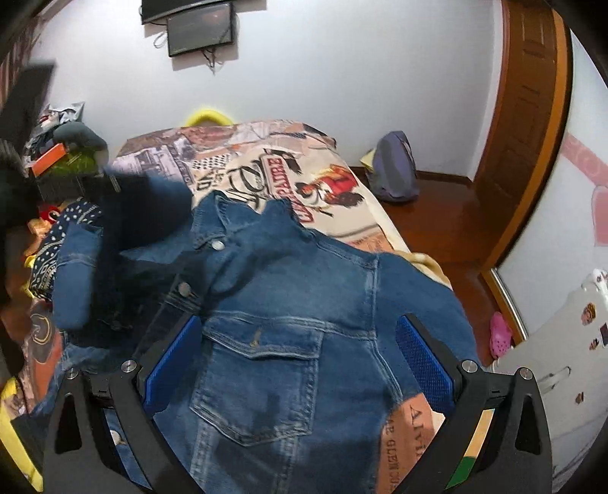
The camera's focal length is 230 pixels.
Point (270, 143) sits 59.8 cm from the camera.
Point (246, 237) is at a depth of 30.4 cm.
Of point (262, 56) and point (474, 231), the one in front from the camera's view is point (262, 56).
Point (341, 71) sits 107.4 cm from the camera.
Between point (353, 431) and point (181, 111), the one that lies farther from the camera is point (181, 111).
